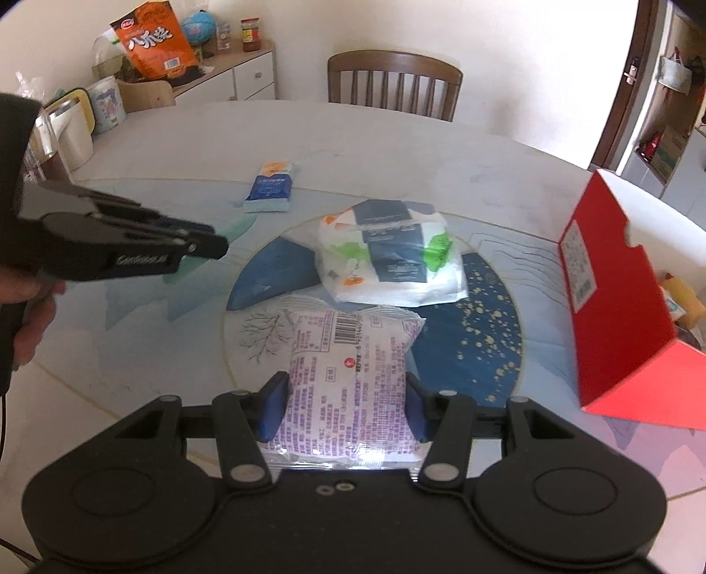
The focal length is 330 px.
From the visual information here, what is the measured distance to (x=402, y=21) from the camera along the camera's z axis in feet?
2.58

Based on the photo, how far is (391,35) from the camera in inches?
32.84

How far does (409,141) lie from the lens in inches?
17.40

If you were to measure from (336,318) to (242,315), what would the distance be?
0.13m

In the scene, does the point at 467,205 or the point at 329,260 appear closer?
the point at 329,260

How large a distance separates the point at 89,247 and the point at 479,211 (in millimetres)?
364

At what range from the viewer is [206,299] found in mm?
259

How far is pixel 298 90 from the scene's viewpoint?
3.514 ft

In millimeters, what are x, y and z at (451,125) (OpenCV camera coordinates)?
(186, -311, 497)

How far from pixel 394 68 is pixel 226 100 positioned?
1.796 feet

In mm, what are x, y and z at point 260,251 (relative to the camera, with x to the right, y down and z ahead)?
(-78, -47, 294)

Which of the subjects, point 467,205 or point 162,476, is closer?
point 162,476

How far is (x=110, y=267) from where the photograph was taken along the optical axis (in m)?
0.12

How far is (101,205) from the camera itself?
0.17 meters

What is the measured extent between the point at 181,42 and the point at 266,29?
0.56 meters

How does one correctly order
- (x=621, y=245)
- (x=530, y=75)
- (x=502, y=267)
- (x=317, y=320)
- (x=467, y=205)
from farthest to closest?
1. (x=530, y=75)
2. (x=467, y=205)
3. (x=502, y=267)
4. (x=621, y=245)
5. (x=317, y=320)

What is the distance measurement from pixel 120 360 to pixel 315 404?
19.5 centimetres

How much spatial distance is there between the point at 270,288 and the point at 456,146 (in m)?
0.37

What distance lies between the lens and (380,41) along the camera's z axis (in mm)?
862

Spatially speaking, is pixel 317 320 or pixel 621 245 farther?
pixel 621 245

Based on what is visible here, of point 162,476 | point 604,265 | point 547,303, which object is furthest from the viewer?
point 547,303

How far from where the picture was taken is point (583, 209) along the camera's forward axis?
0.26 m

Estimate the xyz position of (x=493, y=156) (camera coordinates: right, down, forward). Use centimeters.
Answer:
(23.1, -22.9, 44.0)
